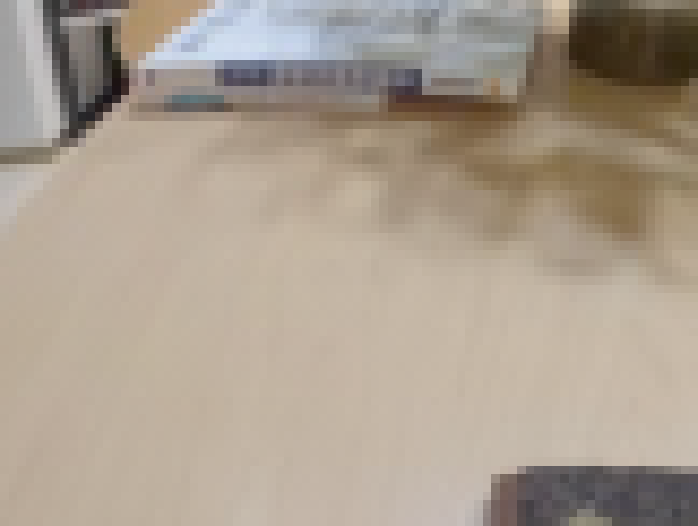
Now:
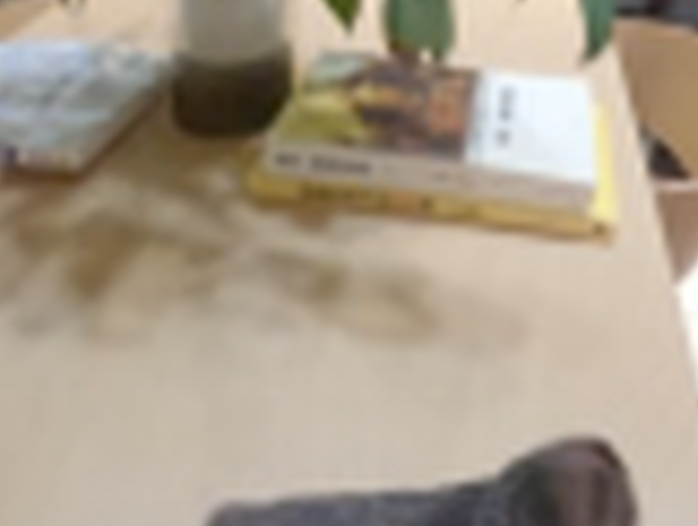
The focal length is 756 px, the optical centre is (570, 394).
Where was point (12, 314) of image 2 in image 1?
[530, 250]
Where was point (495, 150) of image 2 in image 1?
out of view
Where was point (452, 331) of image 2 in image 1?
out of view
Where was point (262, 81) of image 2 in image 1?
[687, 32]
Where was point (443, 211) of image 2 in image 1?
out of view
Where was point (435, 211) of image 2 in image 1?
out of view
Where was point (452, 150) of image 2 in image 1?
out of view
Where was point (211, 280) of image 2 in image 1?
out of view
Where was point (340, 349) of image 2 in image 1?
out of view
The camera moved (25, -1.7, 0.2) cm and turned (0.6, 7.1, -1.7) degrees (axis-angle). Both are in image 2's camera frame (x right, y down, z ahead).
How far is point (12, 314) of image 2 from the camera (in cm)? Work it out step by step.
Same point in image 1: (530, 250)
Lens distortion: too large to triangulate
Depth ~ 32.9 cm
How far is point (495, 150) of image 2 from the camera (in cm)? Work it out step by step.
Same point in image 1: out of view, so can't triangulate
Depth ~ 45.0 cm
